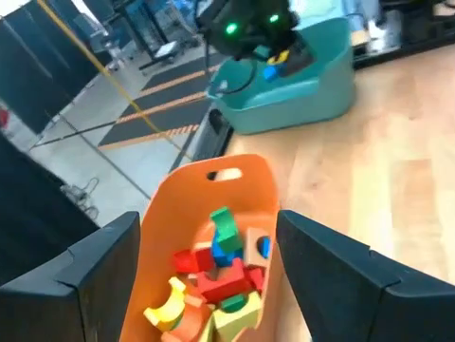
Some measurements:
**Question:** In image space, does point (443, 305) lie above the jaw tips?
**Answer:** no

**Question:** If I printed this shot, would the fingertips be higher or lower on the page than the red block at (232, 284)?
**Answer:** higher

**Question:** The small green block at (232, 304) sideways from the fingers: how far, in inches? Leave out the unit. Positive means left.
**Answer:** -1.9

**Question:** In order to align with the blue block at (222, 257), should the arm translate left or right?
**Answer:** right

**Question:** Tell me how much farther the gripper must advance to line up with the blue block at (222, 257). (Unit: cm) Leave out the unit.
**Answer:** 27.4

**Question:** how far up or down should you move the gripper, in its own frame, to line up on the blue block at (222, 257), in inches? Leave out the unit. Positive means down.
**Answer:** 8.1

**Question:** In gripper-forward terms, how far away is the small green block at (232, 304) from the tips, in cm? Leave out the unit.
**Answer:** 20.2

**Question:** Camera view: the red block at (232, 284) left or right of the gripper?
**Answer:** right

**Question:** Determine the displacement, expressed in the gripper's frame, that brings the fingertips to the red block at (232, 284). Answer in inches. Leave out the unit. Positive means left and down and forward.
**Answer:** -1.9, 7.7, 8.1

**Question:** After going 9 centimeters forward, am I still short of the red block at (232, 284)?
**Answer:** yes

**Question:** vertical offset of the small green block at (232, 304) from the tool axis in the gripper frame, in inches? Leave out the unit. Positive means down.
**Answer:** 8.8

